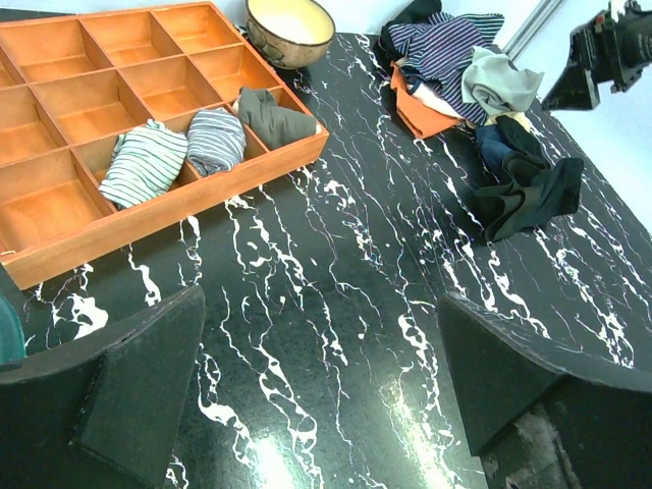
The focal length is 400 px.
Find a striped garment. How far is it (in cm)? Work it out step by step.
Pixel: (216, 134)
Edges: (188, 142), (246, 142)
Apparent span = 246 − 188 = 58 px
Real span ≈ 6.4 cm
Depth = focal length × real span ÷ apparent span = 400 × 6.4 ÷ 58 = 44.1 cm
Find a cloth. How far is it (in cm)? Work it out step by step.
Pixel: (148, 157)
Edges: (114, 154), (174, 178)
Apparent span = √((174 − 114)² + (178 − 154)²) = 65 px
Real span ≈ 5.8 cm
Depth = focal length × real span ÷ apparent span = 400 × 5.8 ÷ 65 = 35.7 cm
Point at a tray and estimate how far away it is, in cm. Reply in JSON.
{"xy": [123, 68], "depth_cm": 42.6}
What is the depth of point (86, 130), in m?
0.420
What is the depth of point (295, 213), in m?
0.465
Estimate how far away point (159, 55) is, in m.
0.505
